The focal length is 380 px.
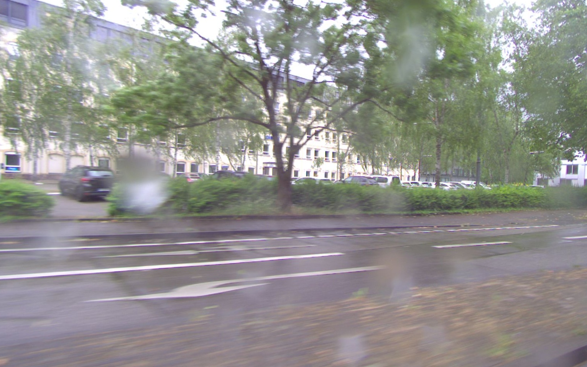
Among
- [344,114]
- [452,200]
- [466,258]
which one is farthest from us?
[452,200]

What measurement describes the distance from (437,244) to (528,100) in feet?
82.9

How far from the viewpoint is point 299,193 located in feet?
54.5

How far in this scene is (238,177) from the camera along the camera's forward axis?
14909 mm

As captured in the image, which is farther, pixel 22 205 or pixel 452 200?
pixel 452 200

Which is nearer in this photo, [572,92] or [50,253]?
[50,253]

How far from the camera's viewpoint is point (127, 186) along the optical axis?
12.6 m

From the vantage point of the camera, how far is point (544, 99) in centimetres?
2908

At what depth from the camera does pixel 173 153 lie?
142ft

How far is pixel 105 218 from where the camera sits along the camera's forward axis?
1183cm

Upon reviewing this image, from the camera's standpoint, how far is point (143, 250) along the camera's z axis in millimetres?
12673

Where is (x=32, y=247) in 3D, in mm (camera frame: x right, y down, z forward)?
(-7782, 1821, 11551)

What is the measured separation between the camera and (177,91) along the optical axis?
13.3 m

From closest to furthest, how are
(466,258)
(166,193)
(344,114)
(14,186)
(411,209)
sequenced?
(466,258) < (14,186) < (166,193) < (344,114) < (411,209)

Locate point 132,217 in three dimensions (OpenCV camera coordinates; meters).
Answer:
(-5.18, 1.04, 12.35)

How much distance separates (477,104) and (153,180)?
691 inches

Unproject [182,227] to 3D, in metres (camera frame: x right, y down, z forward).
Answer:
(-3.26, 1.26, 11.23)

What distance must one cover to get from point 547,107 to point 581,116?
4.55 metres

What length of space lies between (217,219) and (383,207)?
851cm

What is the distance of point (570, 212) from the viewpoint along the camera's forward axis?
20595 mm

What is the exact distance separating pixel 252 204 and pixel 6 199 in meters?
7.37

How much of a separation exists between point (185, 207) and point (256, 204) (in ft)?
8.56
